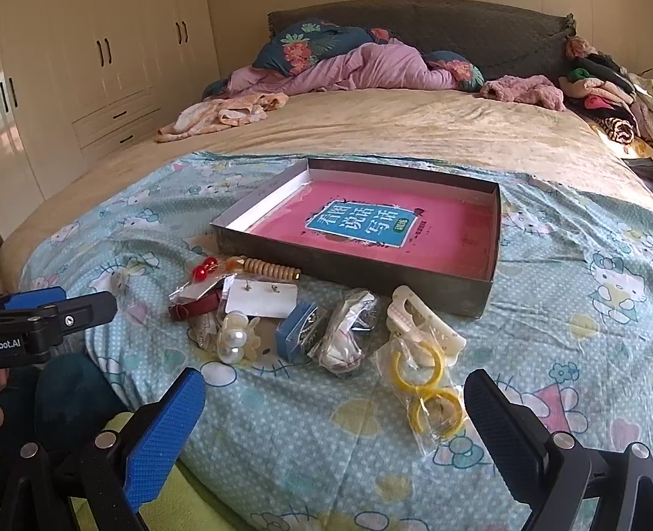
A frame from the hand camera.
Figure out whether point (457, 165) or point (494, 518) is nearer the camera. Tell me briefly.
Point (494, 518).
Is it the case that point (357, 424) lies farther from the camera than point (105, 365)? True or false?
false
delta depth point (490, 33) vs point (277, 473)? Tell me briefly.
About 47.1 inches.
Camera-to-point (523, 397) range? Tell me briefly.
It's 7.4 inches away.
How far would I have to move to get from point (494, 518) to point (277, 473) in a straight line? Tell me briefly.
Around 5.9 inches, point to point.
